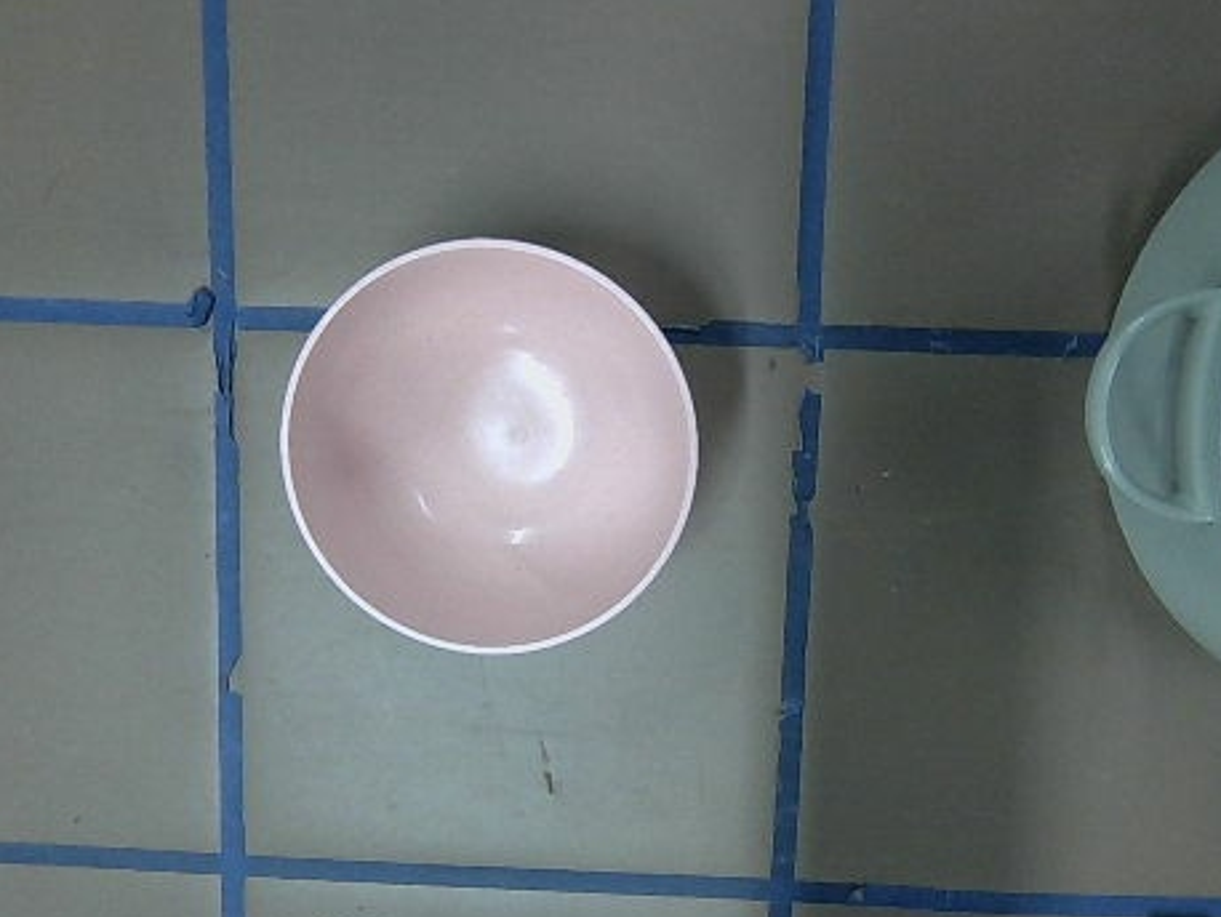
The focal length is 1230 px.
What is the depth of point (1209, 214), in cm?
42.2
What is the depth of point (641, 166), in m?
0.487
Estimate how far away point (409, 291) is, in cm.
45.6
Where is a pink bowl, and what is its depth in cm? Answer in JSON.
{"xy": [489, 451], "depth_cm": 50.1}
